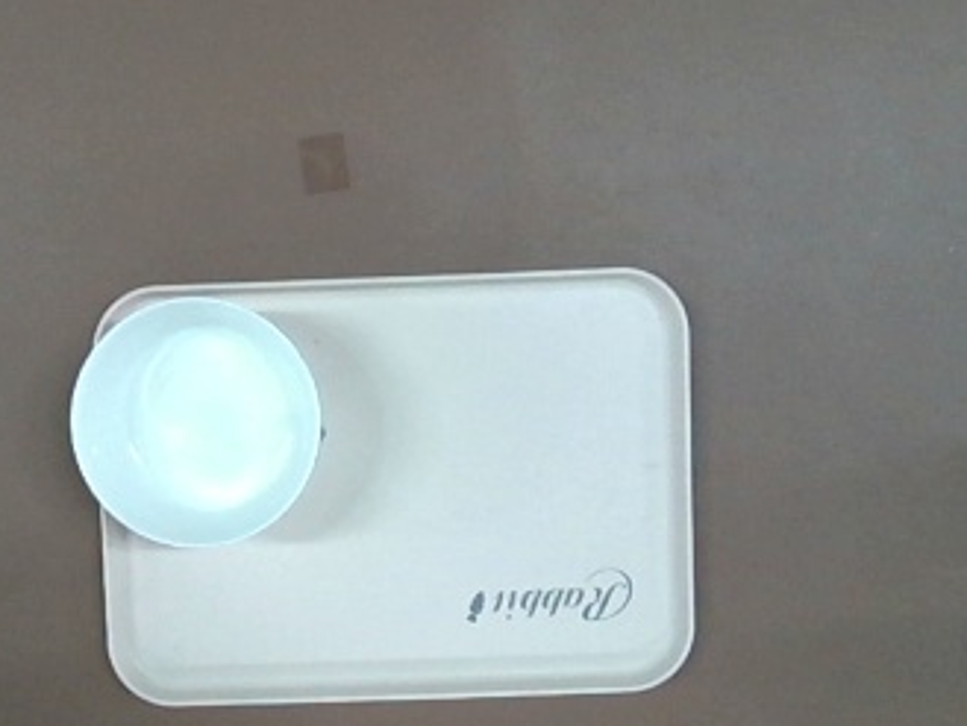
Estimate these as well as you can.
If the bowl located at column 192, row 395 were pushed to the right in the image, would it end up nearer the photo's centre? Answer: yes
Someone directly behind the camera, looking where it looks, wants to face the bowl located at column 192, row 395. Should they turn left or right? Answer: left
